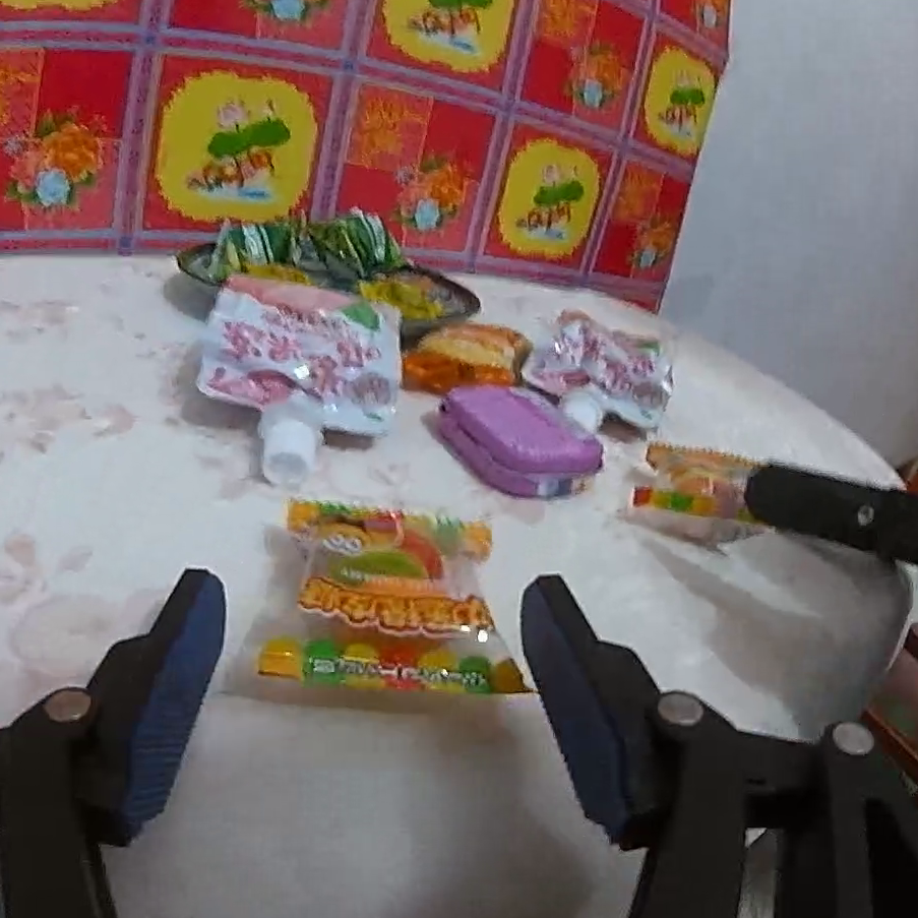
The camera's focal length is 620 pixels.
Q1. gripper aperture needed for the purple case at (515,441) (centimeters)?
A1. Approx. 5.9 cm

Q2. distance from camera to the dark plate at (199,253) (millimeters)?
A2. Approx. 354 mm

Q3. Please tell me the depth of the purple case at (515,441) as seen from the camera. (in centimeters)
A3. Approx. 20.4 cm

